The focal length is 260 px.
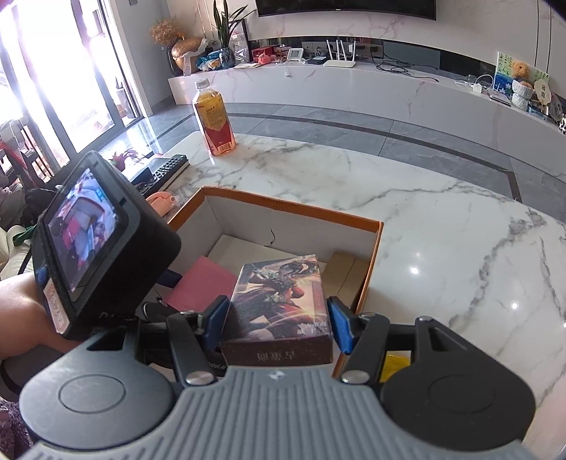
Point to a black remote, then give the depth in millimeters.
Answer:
[166, 171], 527 millimeters

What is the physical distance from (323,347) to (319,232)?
0.180 m

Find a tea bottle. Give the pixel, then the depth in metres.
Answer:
(214, 120), 0.519 metres

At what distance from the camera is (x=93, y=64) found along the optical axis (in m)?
1.591

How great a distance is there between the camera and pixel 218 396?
0.154 feet

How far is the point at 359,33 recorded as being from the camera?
1273 mm

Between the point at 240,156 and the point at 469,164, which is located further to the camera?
the point at 469,164

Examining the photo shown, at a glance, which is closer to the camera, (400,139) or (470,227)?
(470,227)

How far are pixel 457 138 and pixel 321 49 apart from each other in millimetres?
1074

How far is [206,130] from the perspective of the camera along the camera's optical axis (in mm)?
532

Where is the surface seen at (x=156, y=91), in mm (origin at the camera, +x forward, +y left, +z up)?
(2103, 1206, 1443)

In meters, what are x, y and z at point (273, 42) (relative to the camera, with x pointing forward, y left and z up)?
(1.616, 0.046, 1.489)

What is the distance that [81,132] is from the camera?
5.988ft

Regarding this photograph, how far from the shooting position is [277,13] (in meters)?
1.327

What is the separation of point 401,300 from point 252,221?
0.685 feet

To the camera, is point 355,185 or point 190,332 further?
point 355,185

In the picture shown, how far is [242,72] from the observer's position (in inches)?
65.89

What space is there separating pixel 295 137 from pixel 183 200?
1.062m

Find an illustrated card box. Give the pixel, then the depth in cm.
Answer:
(283, 301), 13.3 cm

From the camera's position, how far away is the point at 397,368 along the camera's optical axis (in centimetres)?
22.8
